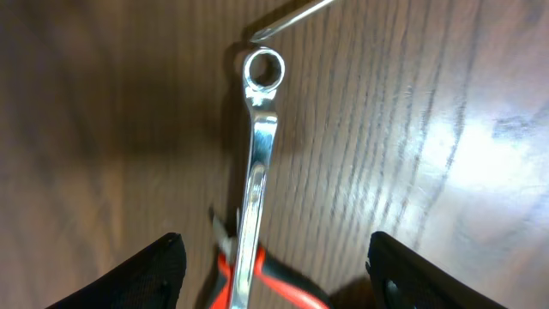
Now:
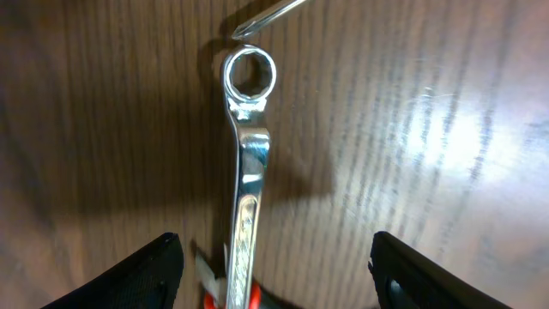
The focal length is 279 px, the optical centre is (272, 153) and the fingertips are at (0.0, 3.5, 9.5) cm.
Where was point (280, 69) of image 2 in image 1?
[288, 67]
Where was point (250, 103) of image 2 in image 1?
[262, 92]
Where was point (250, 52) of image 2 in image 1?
[264, 53]
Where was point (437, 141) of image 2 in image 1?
[417, 131]
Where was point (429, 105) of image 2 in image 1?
[410, 100]
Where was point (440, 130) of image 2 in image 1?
[419, 121]
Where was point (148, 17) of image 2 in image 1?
[187, 25]
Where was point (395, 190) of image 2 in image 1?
[381, 171]
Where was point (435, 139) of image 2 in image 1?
[415, 129]
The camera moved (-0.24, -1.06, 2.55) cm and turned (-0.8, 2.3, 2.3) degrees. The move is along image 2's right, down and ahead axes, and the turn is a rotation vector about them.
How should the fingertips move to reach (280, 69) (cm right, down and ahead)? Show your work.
In image 1: (288, 67)
Lens distortion: small
Corrected for the turn = (288, 67) rotated by (0.8, -2.3, -2.3) degrees = (273, 62)
Parallax in x = 273 - 280 = -7 px, too small to triangulate
Depth by eye ~ 10.2 cm
Right of the camera = (x - centre x) * depth / focal length = (280 - 272) * 10.2 / 279 = 0.3 cm
Down from the camera = (y - centre y) * depth / focal length = (69 - 153) * 10.2 / 279 = -3.1 cm
Offset = (right, down, depth) - fingertips = (0.3, -3.1, 10.2) - (0.0, 3.5, 9.5) = (0.3, -6.6, 0.7) cm
Between the fingers? no
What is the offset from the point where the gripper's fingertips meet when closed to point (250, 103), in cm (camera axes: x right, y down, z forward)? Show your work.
In image 1: (262, 92)
Lens distortion: small
Corrected for the turn = (262, 92) rotated by (0.8, -2.3, -2.3) degrees = (248, 88)
Parallax in y = 88 - 103 = -15 px
Pixels from centre = 88 - 153 = -65 px
Depth = (focal length * move down - pixels from centre * move ahead) / parallax = (279 * (-1.06) - (-65) * 2.55) / (-15) = (-295.74 - (-165.75)) / (-15) = -129.99 / (-15) = 8.7 cm
Right of the camera = (x - centre x) * depth / focal length = (250 - 272) * 8.7 / 279 = -0.7 cm
Down from the camera = (y - centre y) * depth / focal length = (103 - 153) * 8.7 / 279 = -1.6 cm
Offset = (right, down, depth) - fingertips = (-0.7, -1.6, 8.7) - (0.0, 3.5, 9.5) = (-0.7, -5.1, -0.8) cm
Between the fingers? no
